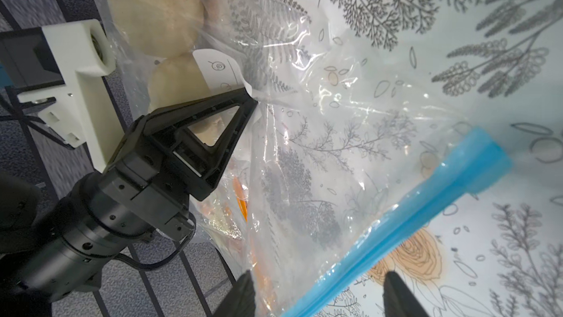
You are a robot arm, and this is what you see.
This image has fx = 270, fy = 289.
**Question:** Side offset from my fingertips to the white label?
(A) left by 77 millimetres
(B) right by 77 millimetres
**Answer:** A

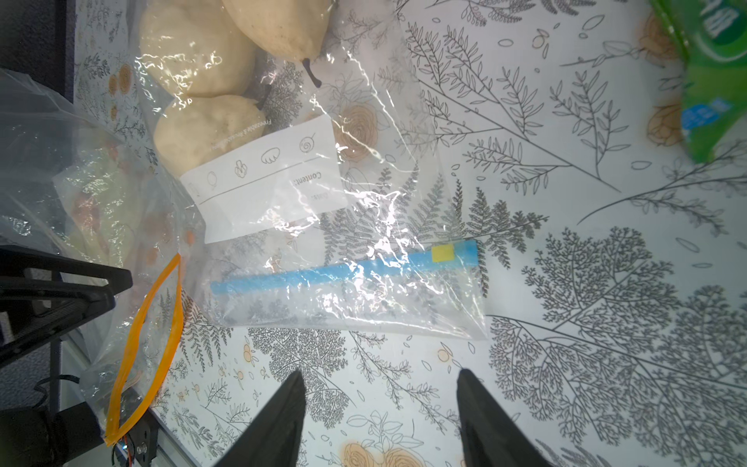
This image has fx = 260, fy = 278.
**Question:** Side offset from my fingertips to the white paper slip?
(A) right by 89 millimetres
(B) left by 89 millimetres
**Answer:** B

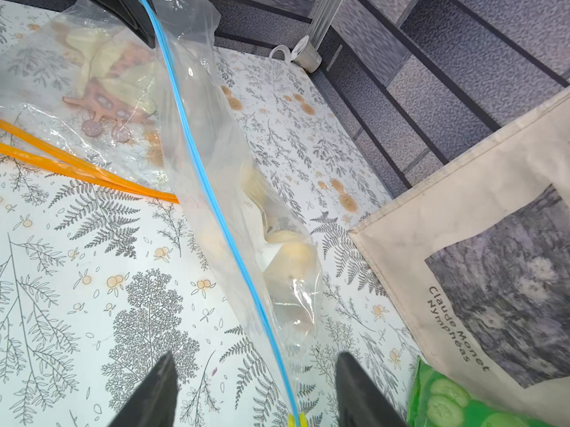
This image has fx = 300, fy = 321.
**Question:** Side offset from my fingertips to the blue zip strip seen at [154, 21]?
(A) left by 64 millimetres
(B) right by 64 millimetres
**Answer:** A

